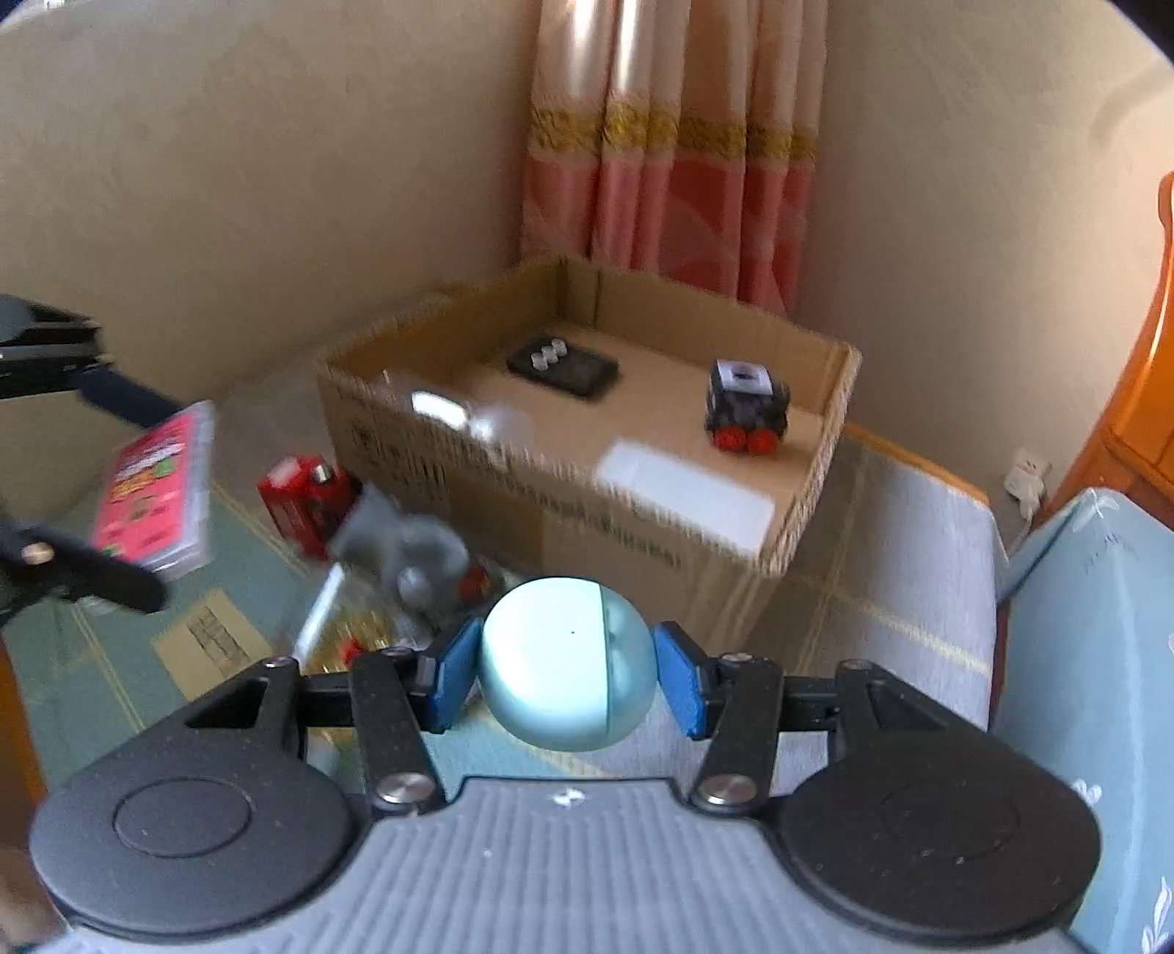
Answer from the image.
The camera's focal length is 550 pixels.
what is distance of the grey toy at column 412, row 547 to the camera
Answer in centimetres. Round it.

roughly 22 centimetres

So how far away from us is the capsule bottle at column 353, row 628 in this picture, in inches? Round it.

roughly 8 inches

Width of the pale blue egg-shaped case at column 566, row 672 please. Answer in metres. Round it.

roughly 0.04 metres

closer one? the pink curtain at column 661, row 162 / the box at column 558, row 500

the box

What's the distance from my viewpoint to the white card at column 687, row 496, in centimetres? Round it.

roughly 24 centimetres

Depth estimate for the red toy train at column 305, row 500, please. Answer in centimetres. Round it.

roughly 24 centimetres

